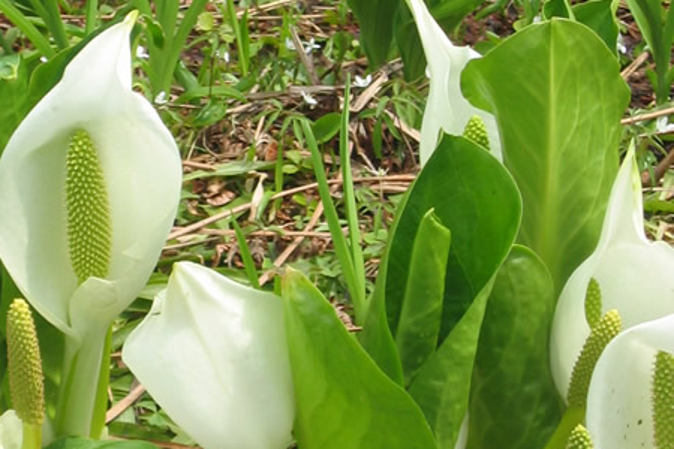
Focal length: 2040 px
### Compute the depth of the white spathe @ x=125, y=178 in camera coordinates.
33.5 inches

